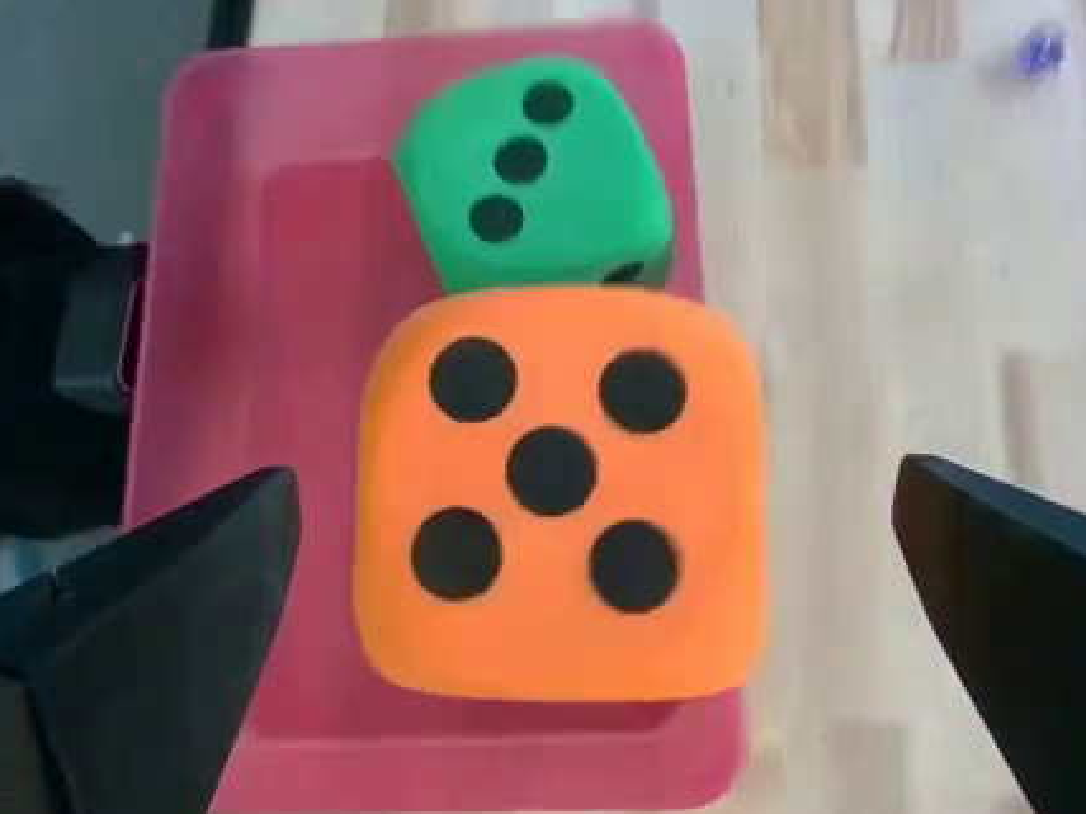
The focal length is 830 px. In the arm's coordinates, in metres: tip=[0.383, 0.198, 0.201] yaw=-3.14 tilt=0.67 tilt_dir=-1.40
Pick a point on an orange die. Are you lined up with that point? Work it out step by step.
Orange die: pixel (556, 493)
Going straight down, the gripper lands at: (628, 542)
Offset right in the image ≈ -0.013 m
Offset up in the image ≈ 0.009 m
Image right, in the arm's axes = (cos(yaw), sin(yaw)) = (cos(-3.14), sin(-3.14)) = (-1.000, -0.002)
Image up, in the arm's axes = (-sin(yaw), cos(yaw)) = (0.002, -1.000)
Move = offset right · image right + offset up · image up = -0.013 · (-1.000, -0.002) + 0.009 · (0.002, -1.000) = (0.013, -0.009) m
Goal = tip + move = (0.383, 0.198) + (0.013, -0.009) = (0.396, 0.189) m
Length of the move = √(0.013² + (-0.009)²) = 0.016 m
Lined up (within 0.02 m)? 0.016 < 0.02, so yes
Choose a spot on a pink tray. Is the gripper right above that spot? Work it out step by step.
Pink tray: pixel (275, 219)
Going straight down, the gripper lands at: (628, 542)
Offset right in the image ≈ -0.149 m
Offset up in the image ≈ 0.149 m
Image right, in the arm's axes = (cos(yaw), sin(yaw)) = (cos(-3.14), sin(-3.14)) = (-1.000, -0.002)
Image up, in the arm's axes = (-sin(yaw), cos(yaw)) = (0.002, -1.000)
Move = offset right · image right + offset up · image up = -0.149 · (-1.000, -0.002) + 0.149 · (0.002, -1.000) = (0.149, -0.149) m
Goal = tip + move = (0.383, 0.198) + (0.149, -0.149) = (0.532, 0.049) m
Length of the move = √(0.149² + (-0.149)²) = 0.211 m
Lined up (within 0.02 m)? 0.211 ≥ 0.02, so no
